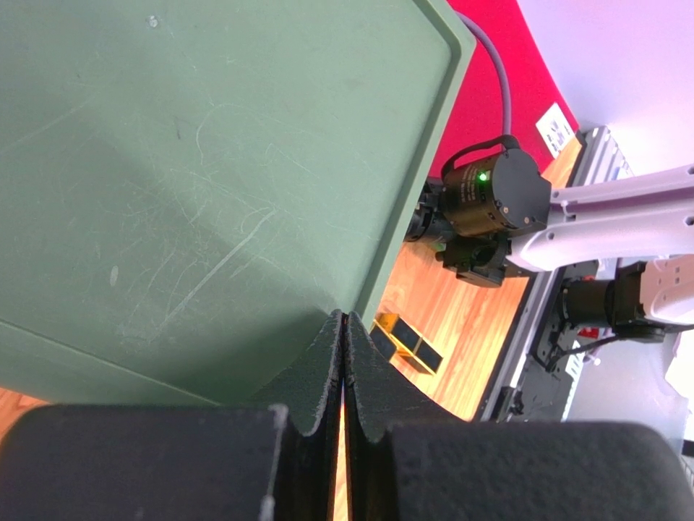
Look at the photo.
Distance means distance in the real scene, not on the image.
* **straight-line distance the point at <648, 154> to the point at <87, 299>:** 84.8 cm.
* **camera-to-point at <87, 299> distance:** 10.6 cm.
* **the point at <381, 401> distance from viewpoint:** 8.2 cm.
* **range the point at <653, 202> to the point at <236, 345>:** 30.7 cm.
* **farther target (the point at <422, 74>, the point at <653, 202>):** The point at <653, 202>.
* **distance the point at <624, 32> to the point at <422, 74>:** 59.1 cm.
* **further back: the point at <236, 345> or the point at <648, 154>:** The point at <648, 154>.
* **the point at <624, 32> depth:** 61.1 cm.
